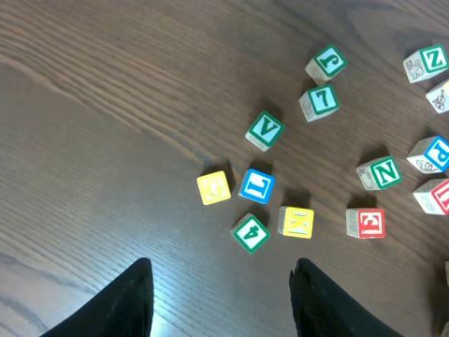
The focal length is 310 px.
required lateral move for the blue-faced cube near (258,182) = right
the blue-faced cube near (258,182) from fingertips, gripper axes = 4.1 cm to the right, then 8.3 cm down, then 21.4 cm forward
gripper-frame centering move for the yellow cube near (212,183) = 0.8 cm to the left, then 8.3 cm down
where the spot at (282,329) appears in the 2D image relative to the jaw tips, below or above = below
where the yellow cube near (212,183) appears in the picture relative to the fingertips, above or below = above
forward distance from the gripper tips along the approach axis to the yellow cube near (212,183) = 21.2 cm
